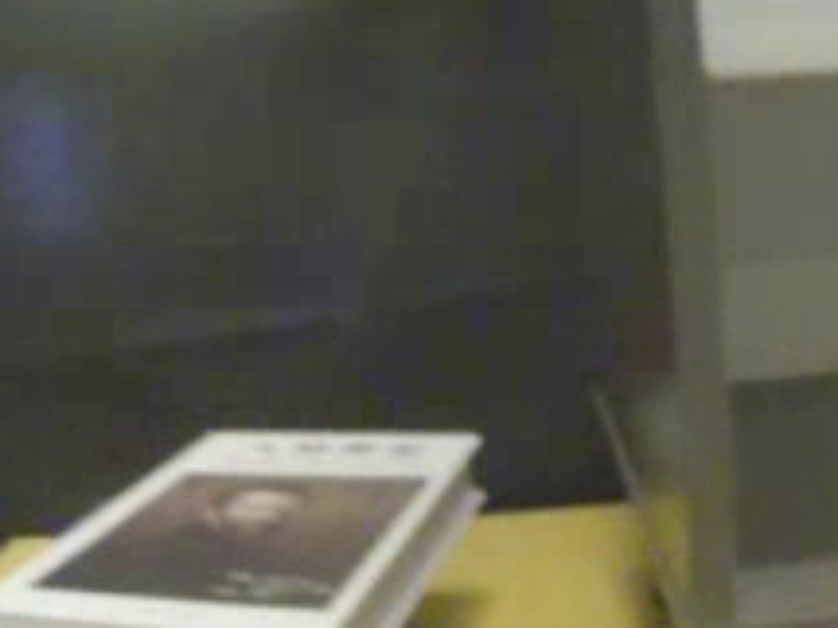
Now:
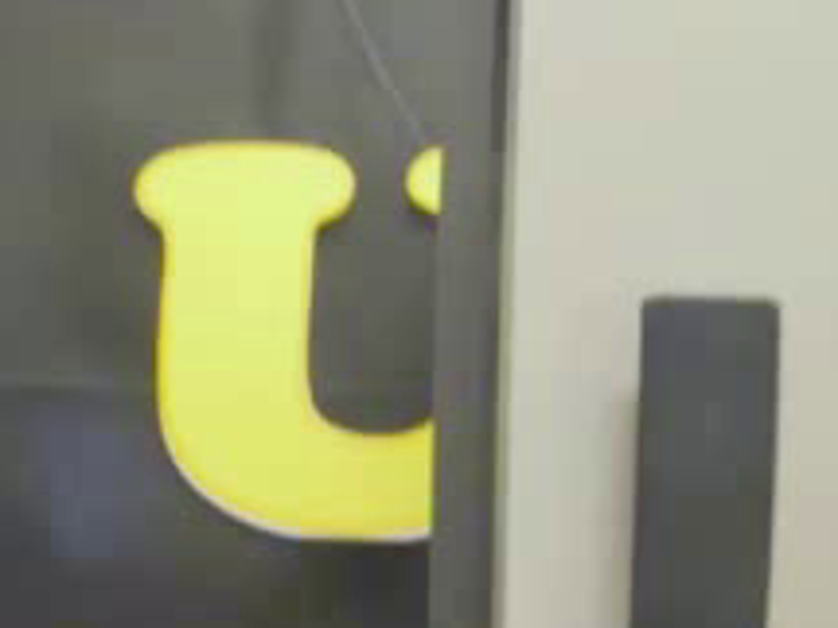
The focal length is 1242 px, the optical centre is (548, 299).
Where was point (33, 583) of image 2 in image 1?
[35, 64]
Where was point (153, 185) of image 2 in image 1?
out of view
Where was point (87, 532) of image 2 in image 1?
out of view
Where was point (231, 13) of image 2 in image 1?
out of view
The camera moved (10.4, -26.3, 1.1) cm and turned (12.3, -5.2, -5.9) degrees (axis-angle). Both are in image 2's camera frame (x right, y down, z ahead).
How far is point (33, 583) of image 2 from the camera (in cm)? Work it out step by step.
Match in image 1: (35, 64)
Lens distortion: too large to triangulate
Depth ≈ 79.9 cm
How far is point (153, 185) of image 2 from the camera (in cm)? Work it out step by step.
Match in image 1: out of view, so can't triangulate
Depth ≈ 84.2 cm
